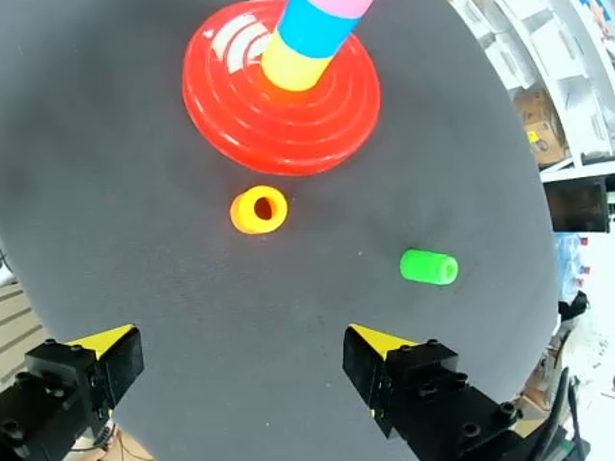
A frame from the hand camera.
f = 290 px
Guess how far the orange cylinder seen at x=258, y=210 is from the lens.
17.3 centimetres
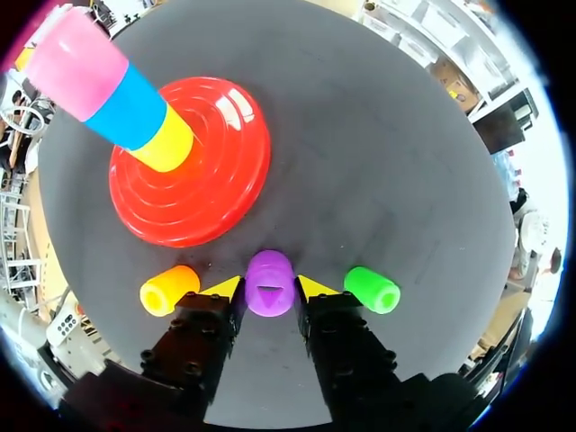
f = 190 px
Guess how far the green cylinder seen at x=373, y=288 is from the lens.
11.1 centimetres
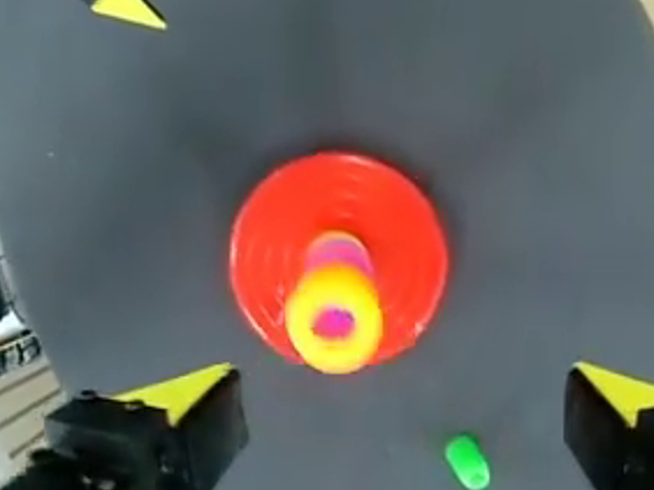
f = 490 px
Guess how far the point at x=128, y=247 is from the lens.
40.1 centimetres
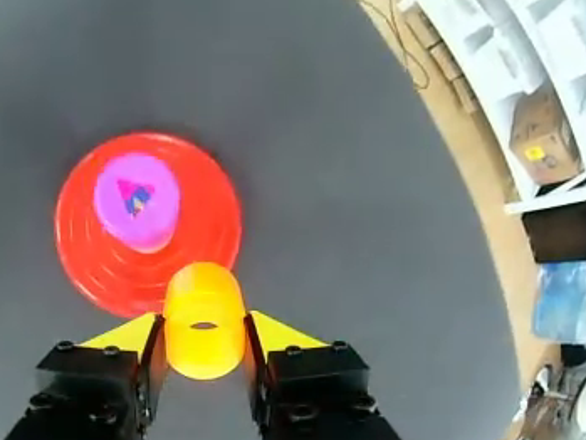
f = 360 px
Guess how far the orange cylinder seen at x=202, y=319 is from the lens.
9.5 centimetres
